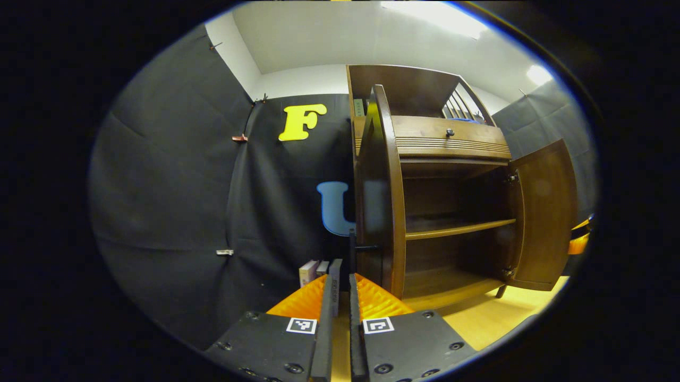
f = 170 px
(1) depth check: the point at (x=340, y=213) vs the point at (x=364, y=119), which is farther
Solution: the point at (x=340, y=213)
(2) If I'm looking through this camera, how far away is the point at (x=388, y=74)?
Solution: about 23.7 in
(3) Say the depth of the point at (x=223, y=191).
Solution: about 28.9 in
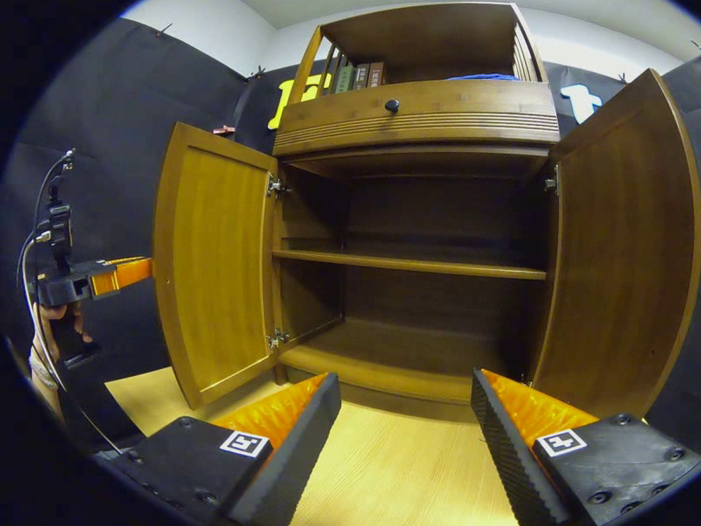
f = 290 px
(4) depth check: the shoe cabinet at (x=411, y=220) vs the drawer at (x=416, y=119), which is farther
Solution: the shoe cabinet
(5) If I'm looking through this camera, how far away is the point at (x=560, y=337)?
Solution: about 11.2 in
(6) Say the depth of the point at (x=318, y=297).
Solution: about 30.5 in
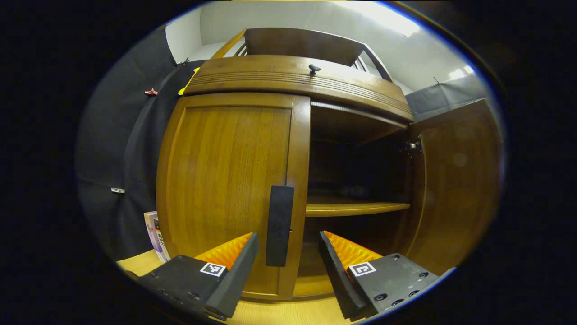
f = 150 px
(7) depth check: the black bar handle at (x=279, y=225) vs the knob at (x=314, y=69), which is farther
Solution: the knob
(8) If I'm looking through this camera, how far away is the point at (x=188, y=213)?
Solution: about 7.8 in
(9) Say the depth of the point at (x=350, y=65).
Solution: about 22.2 in
